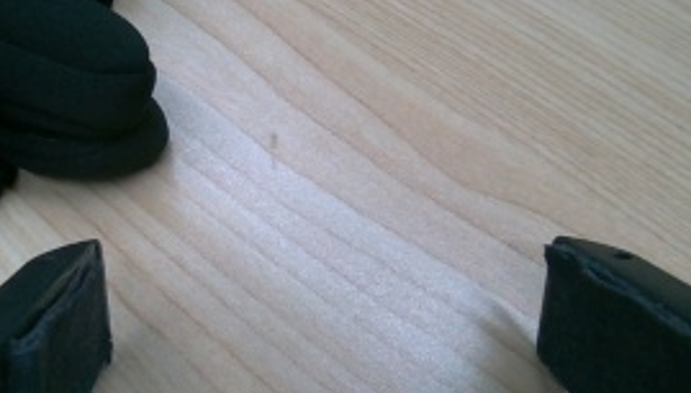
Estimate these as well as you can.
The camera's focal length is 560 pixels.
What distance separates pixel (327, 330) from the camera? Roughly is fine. 11 centimetres
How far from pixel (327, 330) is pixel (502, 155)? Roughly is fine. 6 centimetres
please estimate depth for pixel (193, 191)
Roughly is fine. 12 centimetres
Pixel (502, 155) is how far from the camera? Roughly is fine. 13 centimetres
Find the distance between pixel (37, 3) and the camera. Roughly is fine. 10 centimetres
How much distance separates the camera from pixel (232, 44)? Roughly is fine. 14 centimetres
